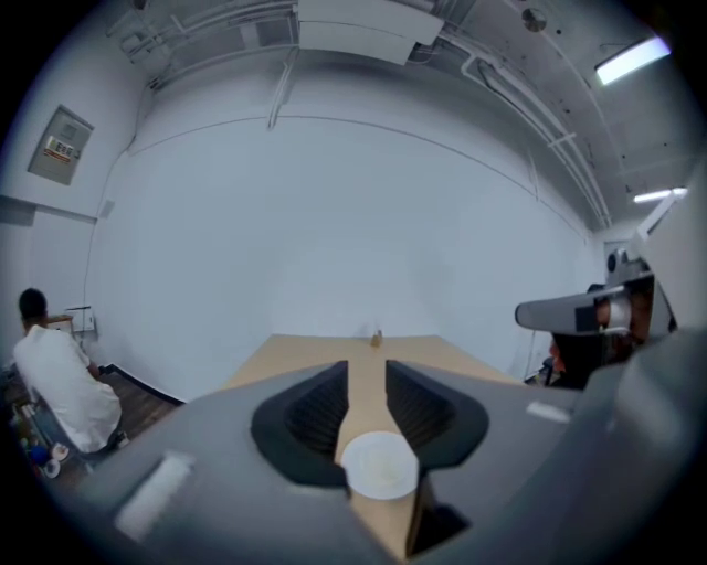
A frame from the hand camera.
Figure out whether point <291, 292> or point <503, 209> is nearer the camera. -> point <291, 292>
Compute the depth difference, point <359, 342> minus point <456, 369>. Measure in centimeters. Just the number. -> 24.4
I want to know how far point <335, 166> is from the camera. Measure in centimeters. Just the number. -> 81.1
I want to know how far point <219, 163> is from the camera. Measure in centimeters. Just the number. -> 68.8
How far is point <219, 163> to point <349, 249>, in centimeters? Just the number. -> 95.1
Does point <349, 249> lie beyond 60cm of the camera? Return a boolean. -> true
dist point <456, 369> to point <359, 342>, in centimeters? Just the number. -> 45.1
